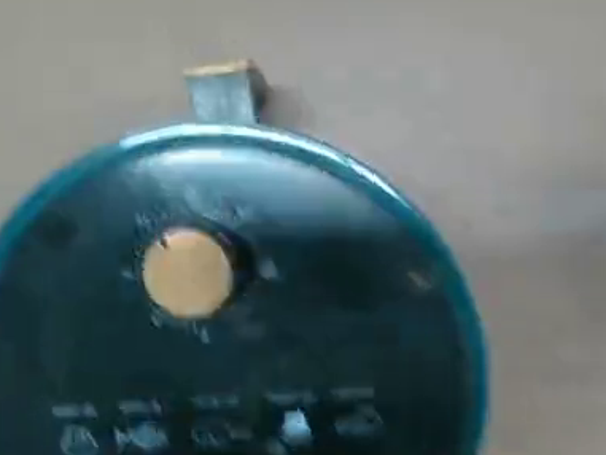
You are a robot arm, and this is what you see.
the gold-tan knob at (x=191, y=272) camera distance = 21 cm
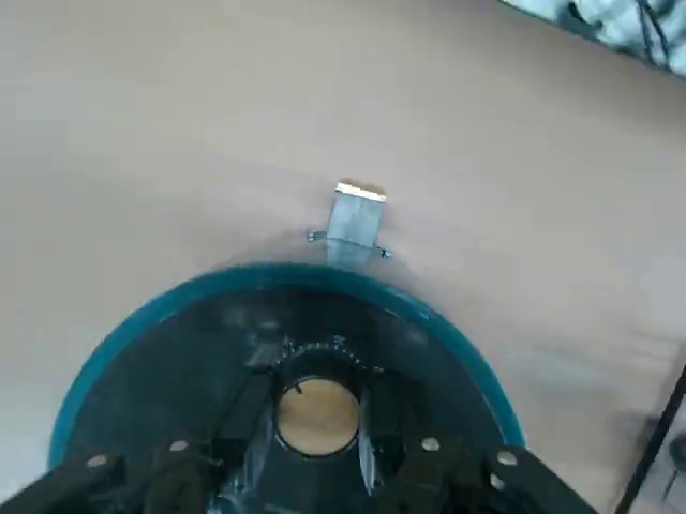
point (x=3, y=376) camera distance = 44 cm
